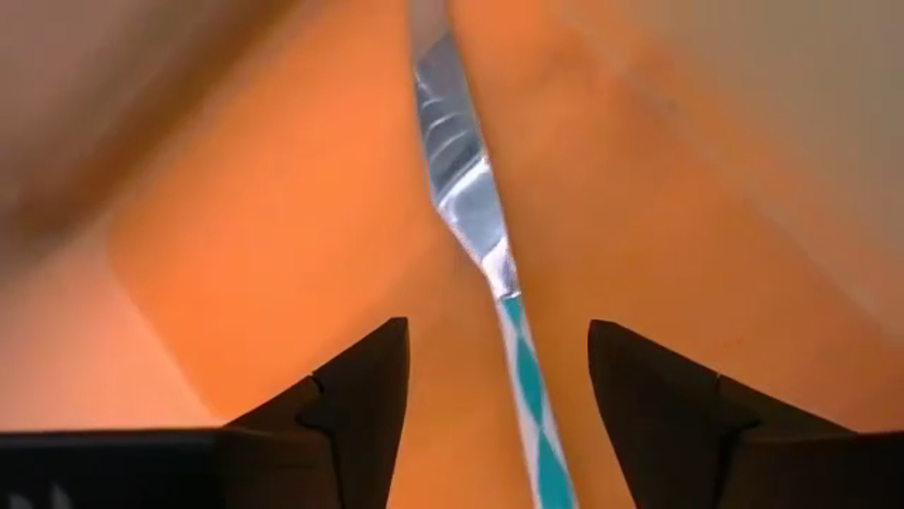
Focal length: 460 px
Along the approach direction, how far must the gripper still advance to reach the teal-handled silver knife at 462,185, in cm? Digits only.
3.1
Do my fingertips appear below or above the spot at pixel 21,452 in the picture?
above
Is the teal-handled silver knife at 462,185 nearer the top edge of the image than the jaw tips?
yes
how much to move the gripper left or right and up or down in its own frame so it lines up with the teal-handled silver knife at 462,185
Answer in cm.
0.9 left and 3.1 up
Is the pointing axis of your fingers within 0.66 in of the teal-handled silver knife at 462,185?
no
